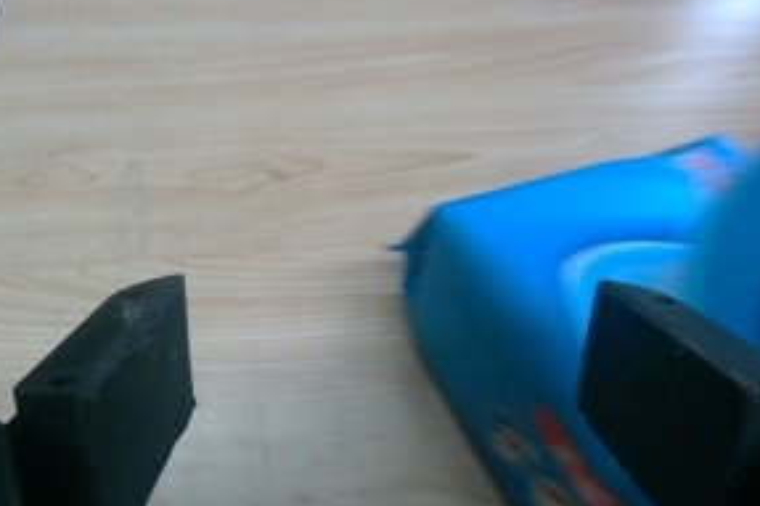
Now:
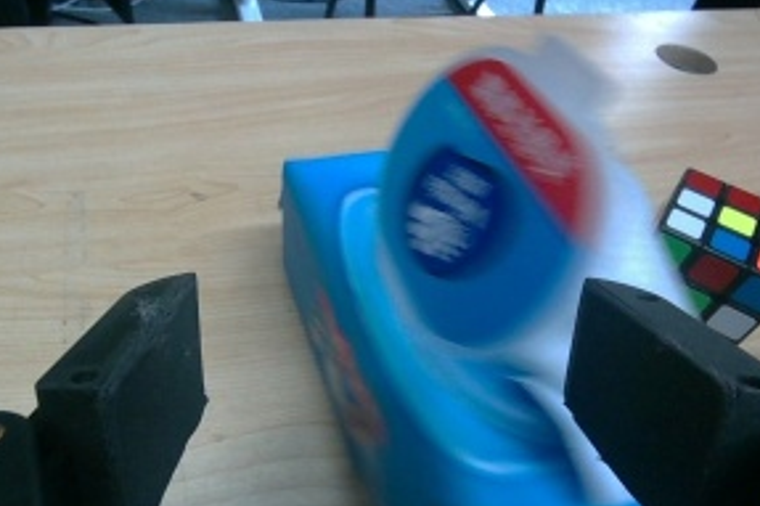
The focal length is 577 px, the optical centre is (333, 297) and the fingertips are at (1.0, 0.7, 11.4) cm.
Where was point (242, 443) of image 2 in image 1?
out of view
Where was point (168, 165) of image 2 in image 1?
[241, 134]
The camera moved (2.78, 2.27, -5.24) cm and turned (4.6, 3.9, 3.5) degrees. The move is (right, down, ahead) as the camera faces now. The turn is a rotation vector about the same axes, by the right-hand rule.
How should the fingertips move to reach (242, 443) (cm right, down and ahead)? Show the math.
Match in image 1: out of view, so can't triangulate
Depth by eye: about 22.1 cm
Right of the camera = (x - centre x) * depth / focal length = (242 - 333) * 22.1 / 577 = -3.5 cm
Down from the camera = (y - centre y) * depth / focal length = (443 - 297) * 22.1 / 577 = 5.6 cm
From the fingertips = (right, down, depth) - fingertips = (-3.5, 5.6, 22.1) - (1.0, 0.7, 11.4) = (-4.5, 4.9, 10.7) cm
If I closed now, would that point be between the fingertips? no
